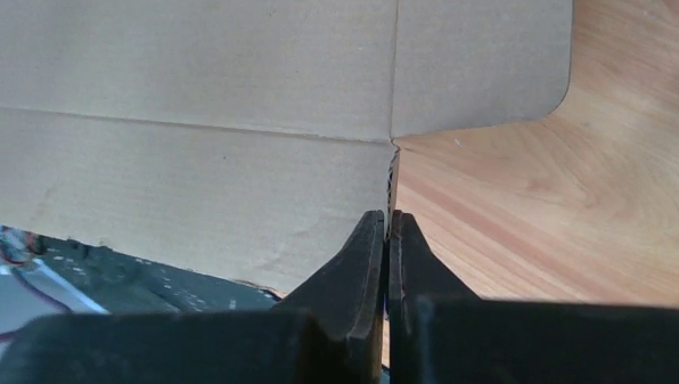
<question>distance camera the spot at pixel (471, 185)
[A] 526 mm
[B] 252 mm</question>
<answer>[B]</answer>
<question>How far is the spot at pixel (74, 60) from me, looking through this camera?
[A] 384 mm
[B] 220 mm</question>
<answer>[B]</answer>
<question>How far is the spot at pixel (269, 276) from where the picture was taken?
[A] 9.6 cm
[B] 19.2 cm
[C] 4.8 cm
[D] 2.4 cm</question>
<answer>[B]</answer>
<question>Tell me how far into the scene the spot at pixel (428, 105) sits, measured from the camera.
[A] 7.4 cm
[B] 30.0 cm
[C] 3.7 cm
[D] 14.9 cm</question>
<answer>[D]</answer>
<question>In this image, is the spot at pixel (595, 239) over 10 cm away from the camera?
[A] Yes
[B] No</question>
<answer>[A]</answer>
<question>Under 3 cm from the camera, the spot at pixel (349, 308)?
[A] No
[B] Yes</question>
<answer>[A]</answer>
